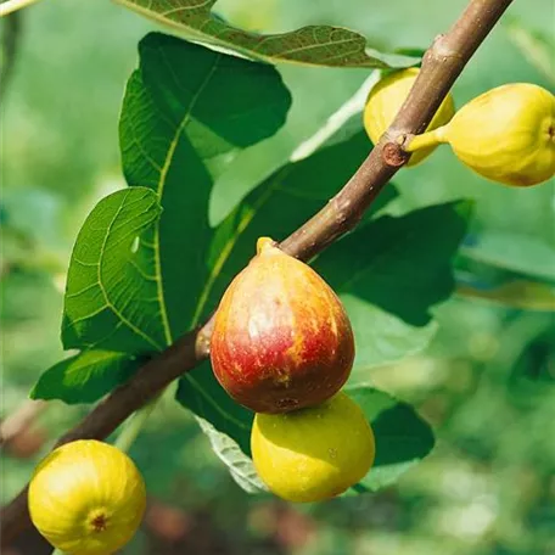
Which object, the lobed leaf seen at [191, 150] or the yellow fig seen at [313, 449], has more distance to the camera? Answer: The lobed leaf
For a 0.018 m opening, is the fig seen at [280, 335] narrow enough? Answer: No
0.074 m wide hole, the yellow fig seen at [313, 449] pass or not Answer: Yes
